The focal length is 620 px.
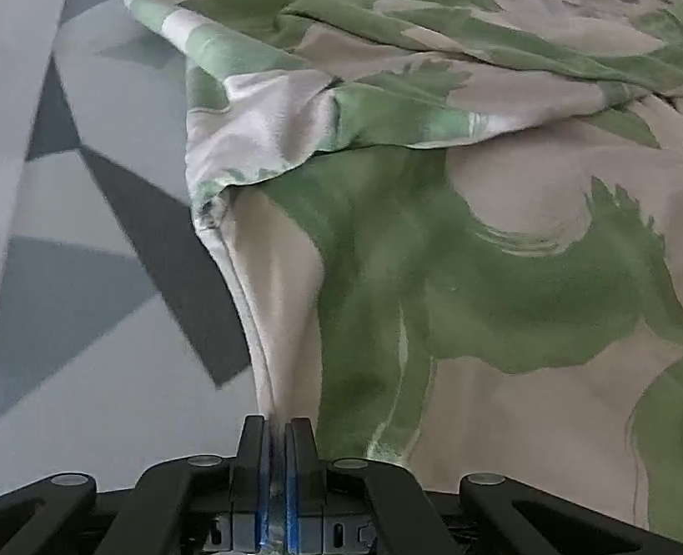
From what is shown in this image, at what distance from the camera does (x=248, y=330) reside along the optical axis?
7.05 inches

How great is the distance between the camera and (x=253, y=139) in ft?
0.711

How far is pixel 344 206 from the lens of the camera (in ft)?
0.698

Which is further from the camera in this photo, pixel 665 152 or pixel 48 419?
pixel 665 152

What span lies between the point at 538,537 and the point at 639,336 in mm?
150

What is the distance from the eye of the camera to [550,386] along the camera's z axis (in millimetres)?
189

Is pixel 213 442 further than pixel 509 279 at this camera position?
No

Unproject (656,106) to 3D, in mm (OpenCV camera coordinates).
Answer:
(181, -96, 312)

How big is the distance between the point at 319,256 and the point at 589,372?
9.8 cm

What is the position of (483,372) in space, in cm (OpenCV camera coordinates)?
(4.5, 3.0, 19.0)

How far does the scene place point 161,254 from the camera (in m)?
0.212

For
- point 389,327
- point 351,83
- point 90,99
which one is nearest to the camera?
point 389,327

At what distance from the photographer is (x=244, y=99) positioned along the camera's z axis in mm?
231

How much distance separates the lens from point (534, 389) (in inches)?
7.40

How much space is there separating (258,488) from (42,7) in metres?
0.371

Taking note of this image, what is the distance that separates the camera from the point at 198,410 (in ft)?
0.572

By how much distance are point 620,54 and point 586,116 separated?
8.2cm

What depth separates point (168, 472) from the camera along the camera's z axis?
9.8 cm

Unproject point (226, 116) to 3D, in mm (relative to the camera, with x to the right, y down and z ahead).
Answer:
(-43, -62, 230)

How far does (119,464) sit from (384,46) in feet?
0.798

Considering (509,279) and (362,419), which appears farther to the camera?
(509,279)

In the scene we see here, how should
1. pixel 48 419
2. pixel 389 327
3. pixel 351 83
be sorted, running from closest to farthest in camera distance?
pixel 48 419 → pixel 389 327 → pixel 351 83

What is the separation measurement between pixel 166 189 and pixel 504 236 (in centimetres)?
13.1
